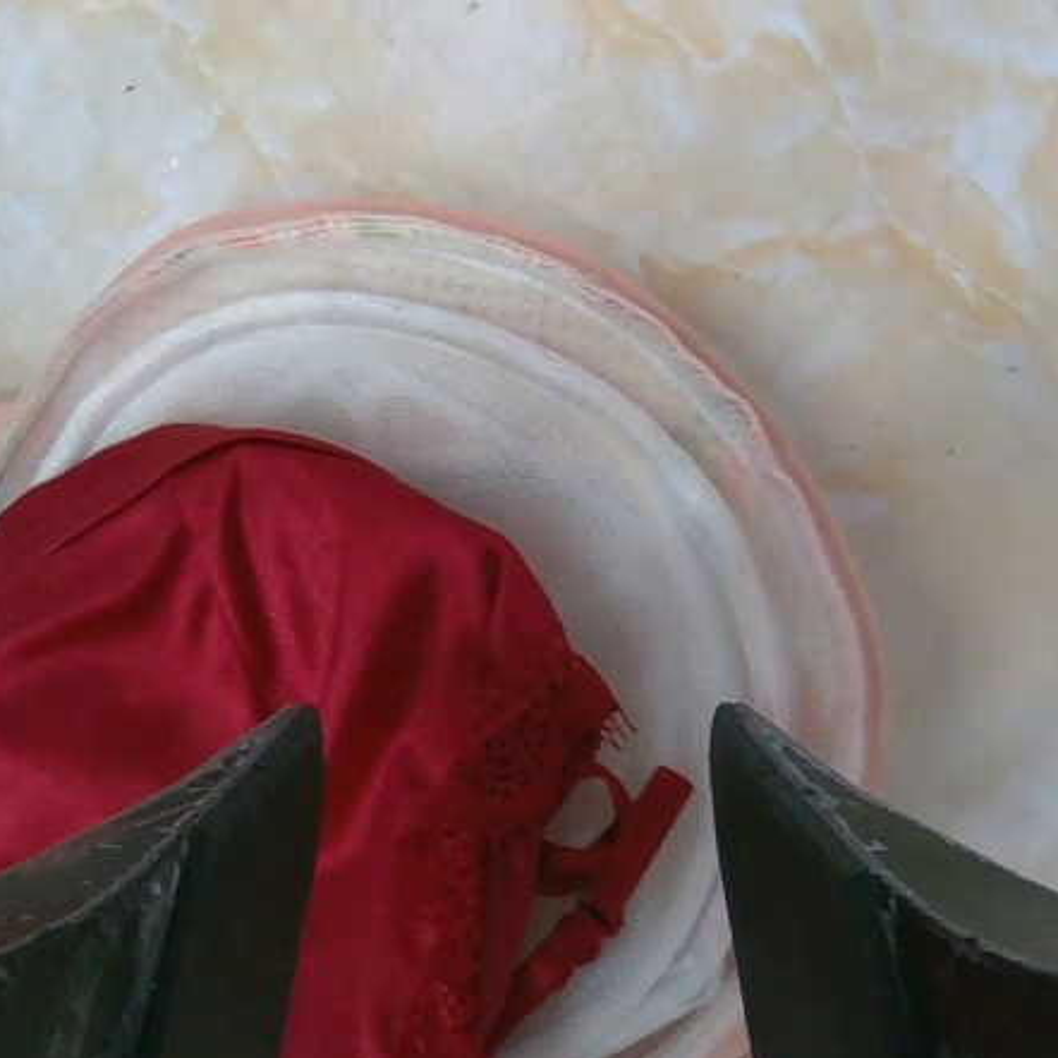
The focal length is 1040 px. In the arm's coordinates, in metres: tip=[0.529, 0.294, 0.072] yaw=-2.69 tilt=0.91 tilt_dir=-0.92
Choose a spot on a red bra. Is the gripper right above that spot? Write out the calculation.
Red bra: pixel (223, 575)
Going straight down, the gripper lands at: (532, 717)
Gap right in the picture: about -0.055 m
Gap up in the picture: about 0.022 m
Picture right, in the arm's axes = (cos(yaw), sin(yaw)) = (cos(-2.69), sin(-2.69)) = (-0.900, -0.436)
Picture up, in the arm's axes = (-sin(yaw), cos(yaw)) = (0.436, -0.900)
Move = gap right * picture right + gap up * picture up = -0.055 * (-0.900, -0.436) + 0.022 * (0.436, -0.900) = (0.059, 0.004) m
New position = tip + move = (0.529, 0.294) + (0.059, 0.004) = (0.588, 0.298) m
Length of the move = sqrt(0.059^2 + 0.004^2) = 0.059 m
Lined up (within 0.02 m)? 0.059 >= 0.02, so no
